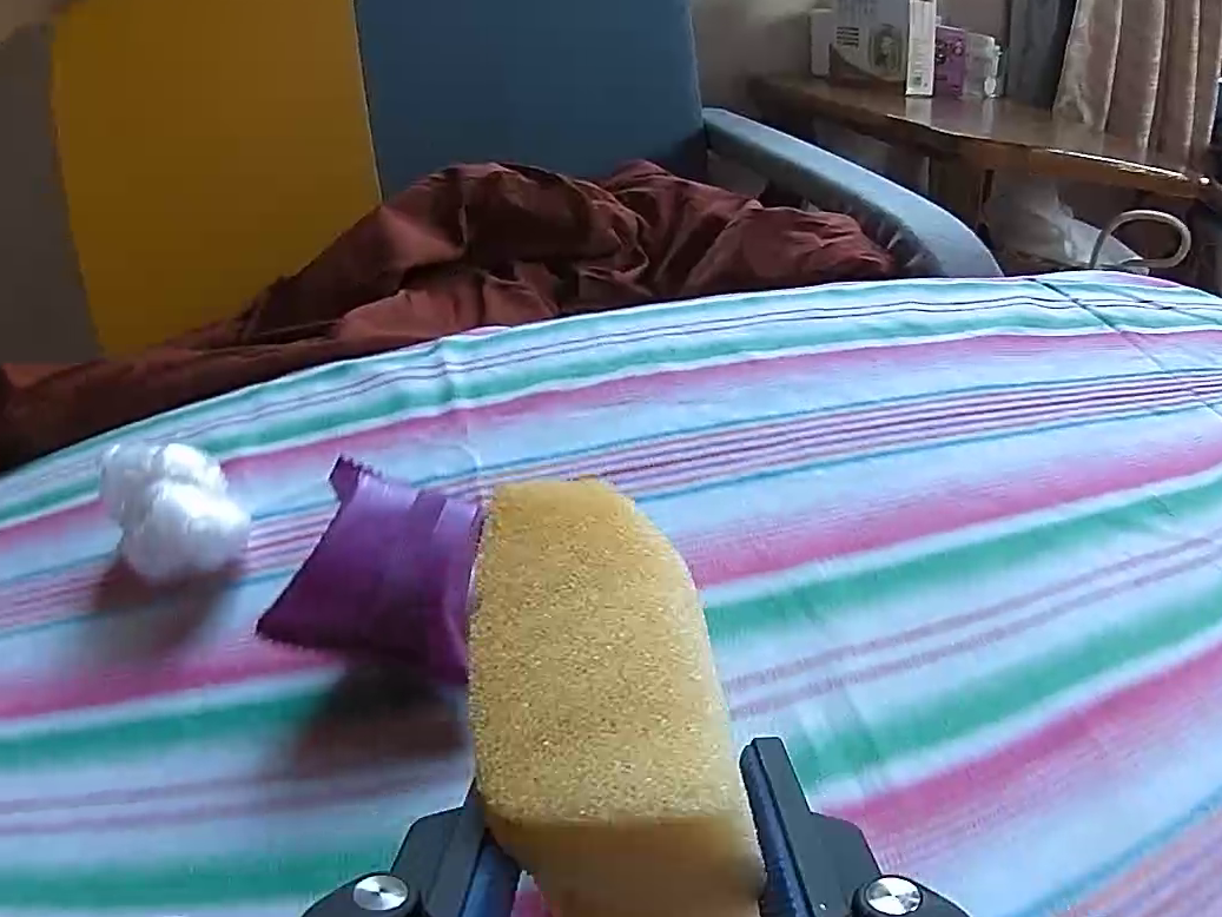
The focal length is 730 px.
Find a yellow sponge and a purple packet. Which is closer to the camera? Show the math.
Yellow sponge: at (595, 673), depth ≈ 9.8 cm
Purple packet: at (389, 573), depth ≈ 16.0 cm
Comparison: 9.8 < 16.0
Answer: yellow sponge
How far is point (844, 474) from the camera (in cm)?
22.4
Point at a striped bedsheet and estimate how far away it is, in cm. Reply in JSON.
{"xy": [1049, 591], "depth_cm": 18.3}
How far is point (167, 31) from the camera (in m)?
0.514
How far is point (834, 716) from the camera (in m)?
0.160
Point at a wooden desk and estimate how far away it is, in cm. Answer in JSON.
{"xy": [966, 125], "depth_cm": 66.1}
